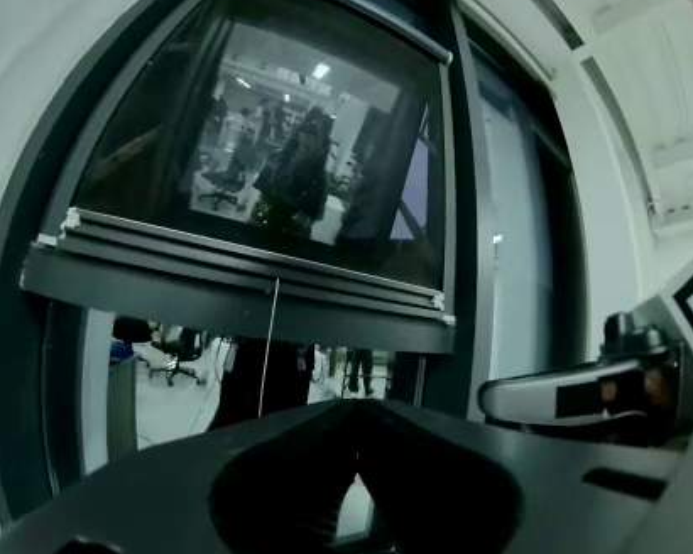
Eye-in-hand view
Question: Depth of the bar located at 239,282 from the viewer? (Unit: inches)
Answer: 13.1 inches

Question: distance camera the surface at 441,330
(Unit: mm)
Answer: 487 millimeters

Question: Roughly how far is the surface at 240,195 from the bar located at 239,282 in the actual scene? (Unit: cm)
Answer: 14.0 centimeters

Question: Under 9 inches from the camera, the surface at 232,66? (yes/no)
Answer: no

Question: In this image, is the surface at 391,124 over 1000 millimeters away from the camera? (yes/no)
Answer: no

